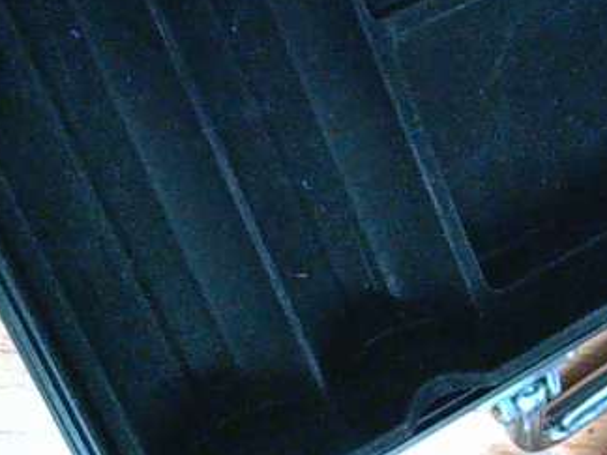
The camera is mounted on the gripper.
Laterally, the silver handle at (538, 420) lies away from the gripper tips by 6.3 cm to the right.
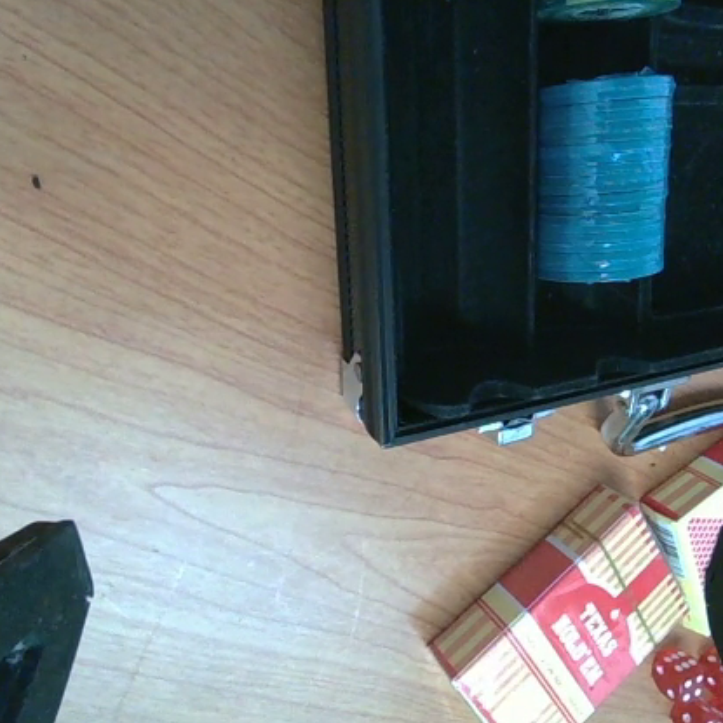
Laterally, the silver handle at (633, 429) lies away from the gripper tips by 8.1 cm to the right.
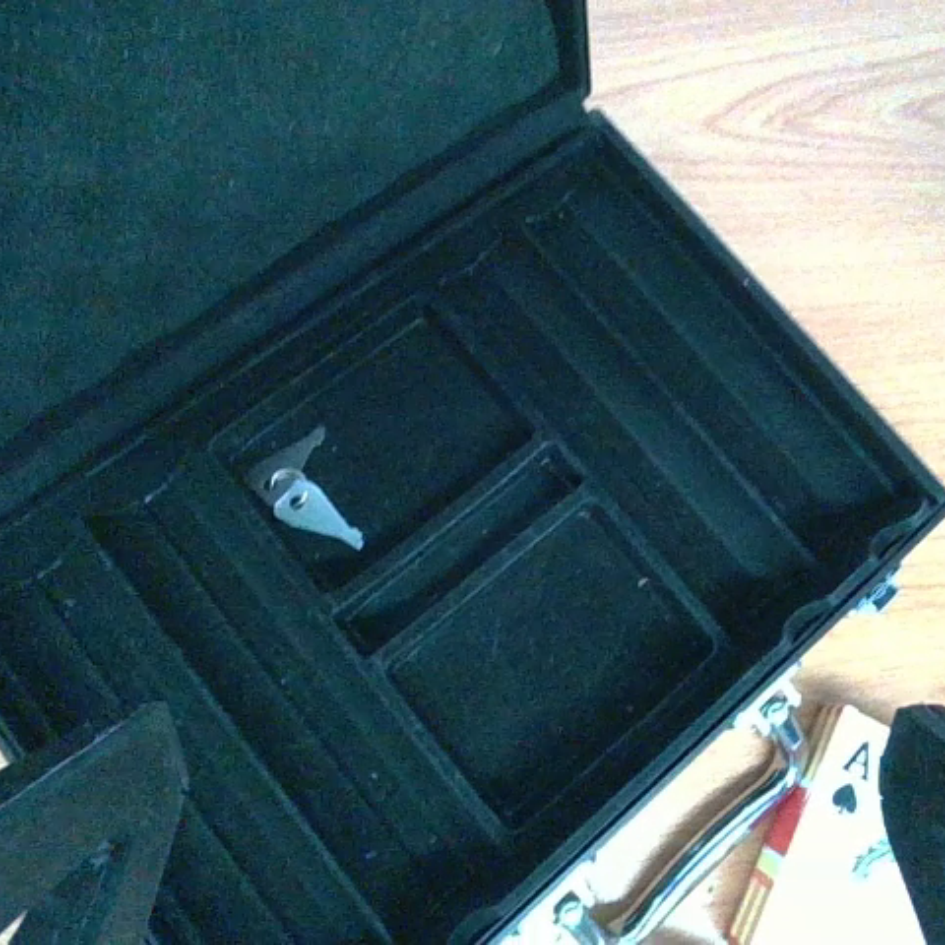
Laterally, the silver handle at (715, 841) lies away from the gripper tips by 6.4 cm to the right.
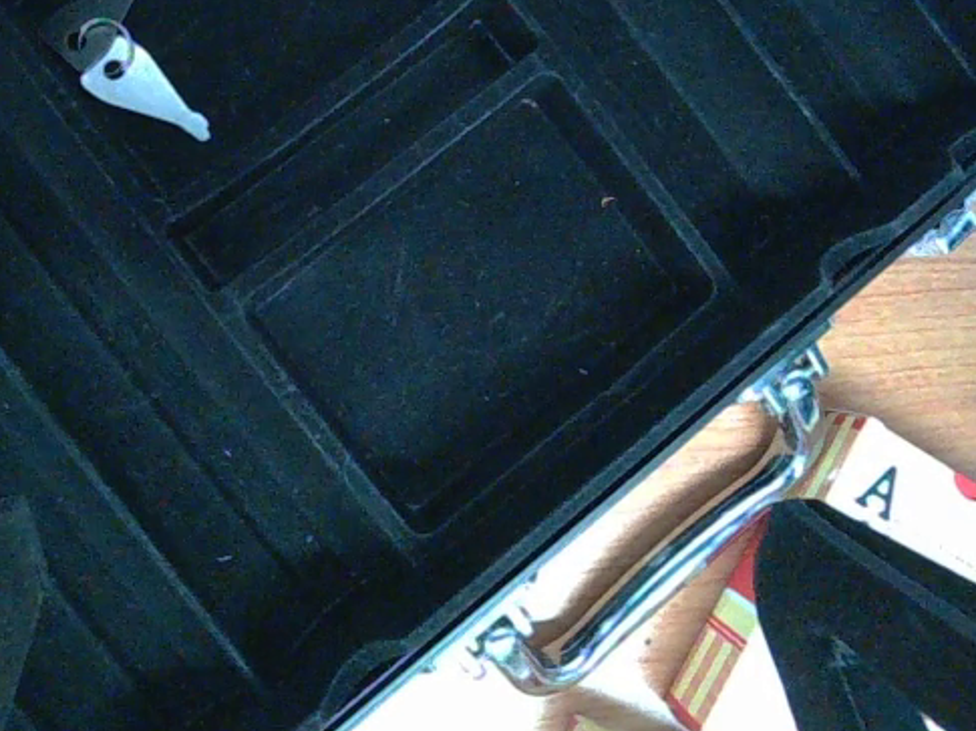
Laterally, the silver handle at (679, 558) lies away from the gripper tips by 7.2 cm to the right.
